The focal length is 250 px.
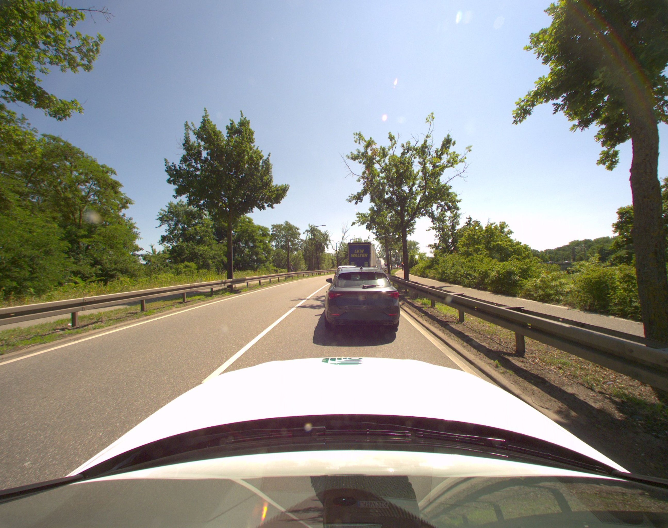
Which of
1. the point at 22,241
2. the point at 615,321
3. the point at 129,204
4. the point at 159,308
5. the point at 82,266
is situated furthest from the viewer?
the point at 129,204

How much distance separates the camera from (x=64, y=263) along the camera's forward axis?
13433mm

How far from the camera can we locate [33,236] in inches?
481

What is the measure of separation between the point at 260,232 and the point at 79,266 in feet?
99.9

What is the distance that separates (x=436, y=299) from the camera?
649 cm

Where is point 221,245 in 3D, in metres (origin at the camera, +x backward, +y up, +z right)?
(-36.60, 2.49, -17.18)

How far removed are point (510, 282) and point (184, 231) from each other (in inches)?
1331

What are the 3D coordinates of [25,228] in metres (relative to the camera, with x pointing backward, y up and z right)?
(-13.41, 1.79, -16.80)

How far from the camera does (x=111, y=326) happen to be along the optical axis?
610 cm

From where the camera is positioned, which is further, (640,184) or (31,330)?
(31,330)

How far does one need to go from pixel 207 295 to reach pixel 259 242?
34.2m

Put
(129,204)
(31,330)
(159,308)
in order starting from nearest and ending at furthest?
(31,330) < (159,308) < (129,204)

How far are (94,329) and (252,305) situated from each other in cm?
428

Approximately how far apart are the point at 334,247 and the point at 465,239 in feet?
109

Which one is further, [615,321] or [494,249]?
[494,249]

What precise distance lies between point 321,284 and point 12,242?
52.6 ft

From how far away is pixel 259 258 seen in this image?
4209cm

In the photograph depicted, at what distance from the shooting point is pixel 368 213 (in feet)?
90.6

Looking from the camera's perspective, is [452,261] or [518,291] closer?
[518,291]

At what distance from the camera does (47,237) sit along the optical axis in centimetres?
1232

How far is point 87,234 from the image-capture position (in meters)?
19.5

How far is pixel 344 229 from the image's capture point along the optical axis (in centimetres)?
5081

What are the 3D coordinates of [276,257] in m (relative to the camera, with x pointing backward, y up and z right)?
(-55.93, 1.02, -13.98)
